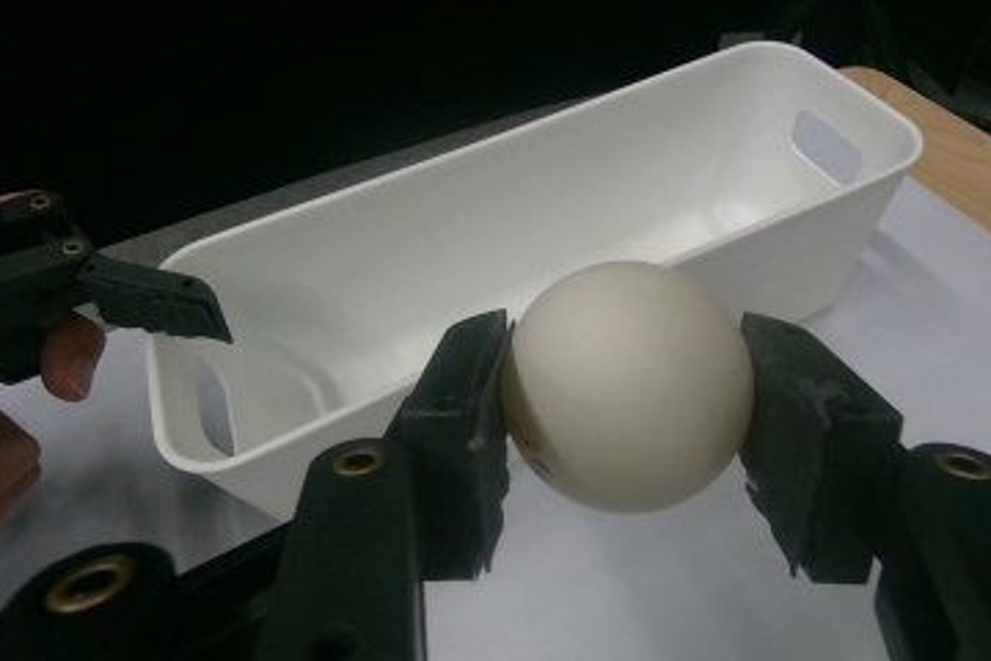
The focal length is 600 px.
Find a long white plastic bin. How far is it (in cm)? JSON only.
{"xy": [719, 172], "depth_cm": 31.7}
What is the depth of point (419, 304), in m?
0.28
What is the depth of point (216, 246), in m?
0.22
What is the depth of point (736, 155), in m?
0.31
